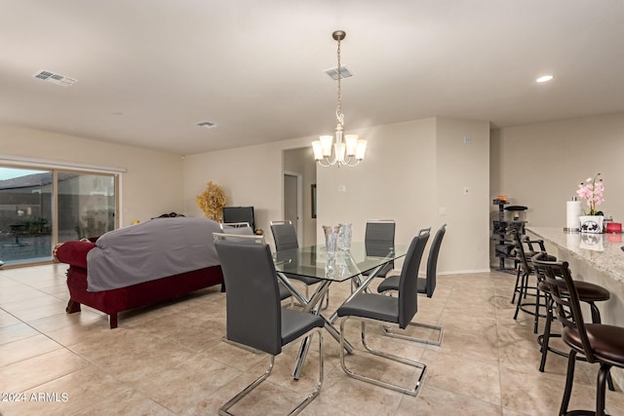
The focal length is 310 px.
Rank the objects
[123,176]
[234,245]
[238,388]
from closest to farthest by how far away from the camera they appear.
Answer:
1. [234,245]
2. [238,388]
3. [123,176]

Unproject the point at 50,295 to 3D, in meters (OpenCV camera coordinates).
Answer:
(-3.37, 1.13, 3.96)

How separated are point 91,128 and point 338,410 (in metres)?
6.35

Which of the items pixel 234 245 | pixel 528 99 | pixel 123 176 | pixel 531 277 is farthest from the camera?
pixel 123 176

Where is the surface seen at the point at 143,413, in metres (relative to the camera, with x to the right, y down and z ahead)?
(-0.94, 1.15, 1.72)

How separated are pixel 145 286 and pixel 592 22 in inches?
182

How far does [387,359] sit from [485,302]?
1.99 metres

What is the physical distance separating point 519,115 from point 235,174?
5804 millimetres

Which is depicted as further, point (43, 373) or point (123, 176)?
point (123, 176)

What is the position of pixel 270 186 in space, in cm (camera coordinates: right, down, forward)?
(-93, -48, 694)

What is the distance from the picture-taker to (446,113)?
4.77 m

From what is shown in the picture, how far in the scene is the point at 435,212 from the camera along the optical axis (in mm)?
5004

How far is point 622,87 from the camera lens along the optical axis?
12.4 feet

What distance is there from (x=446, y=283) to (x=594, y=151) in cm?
334

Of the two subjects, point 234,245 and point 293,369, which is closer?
point 234,245

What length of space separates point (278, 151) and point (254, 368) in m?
5.18

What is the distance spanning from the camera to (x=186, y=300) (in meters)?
3.78

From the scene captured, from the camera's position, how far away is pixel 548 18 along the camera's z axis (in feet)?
7.84

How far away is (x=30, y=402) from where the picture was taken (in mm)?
1817

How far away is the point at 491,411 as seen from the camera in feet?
5.63

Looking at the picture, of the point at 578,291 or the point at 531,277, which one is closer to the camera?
the point at 578,291

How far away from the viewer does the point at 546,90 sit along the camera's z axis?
3867 mm

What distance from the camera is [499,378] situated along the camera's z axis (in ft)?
6.69
